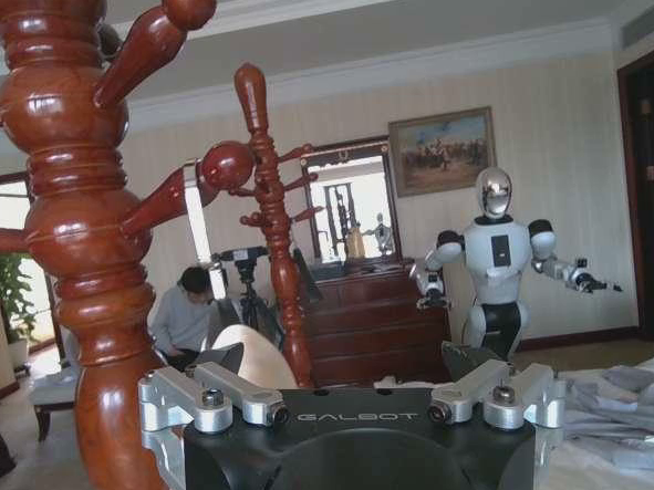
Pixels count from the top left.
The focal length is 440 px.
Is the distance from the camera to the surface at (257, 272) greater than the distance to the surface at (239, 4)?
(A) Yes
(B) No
A
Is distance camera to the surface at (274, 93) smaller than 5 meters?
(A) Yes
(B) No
A
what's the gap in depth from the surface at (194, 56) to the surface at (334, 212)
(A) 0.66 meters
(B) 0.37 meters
A
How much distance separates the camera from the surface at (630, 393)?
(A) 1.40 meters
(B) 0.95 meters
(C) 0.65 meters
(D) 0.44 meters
A
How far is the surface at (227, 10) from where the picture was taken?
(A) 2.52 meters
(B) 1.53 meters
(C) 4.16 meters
A
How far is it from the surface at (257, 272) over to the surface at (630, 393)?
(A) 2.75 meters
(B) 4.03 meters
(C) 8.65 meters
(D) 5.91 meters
A
